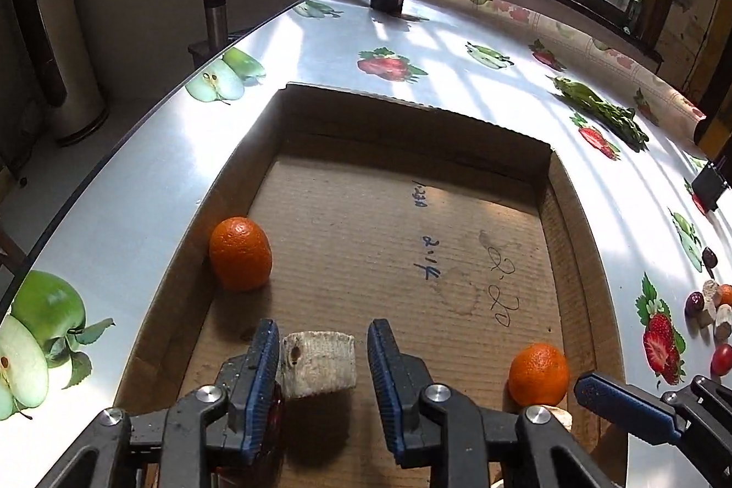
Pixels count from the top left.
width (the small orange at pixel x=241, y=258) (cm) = 2.8
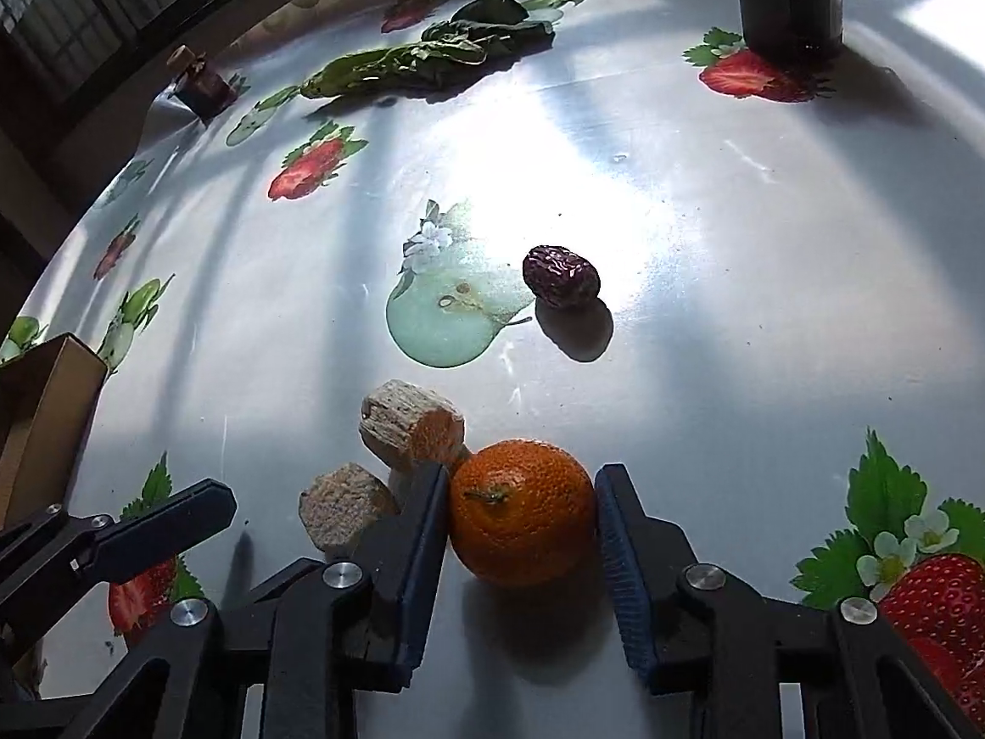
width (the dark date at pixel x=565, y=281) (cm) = 1.8
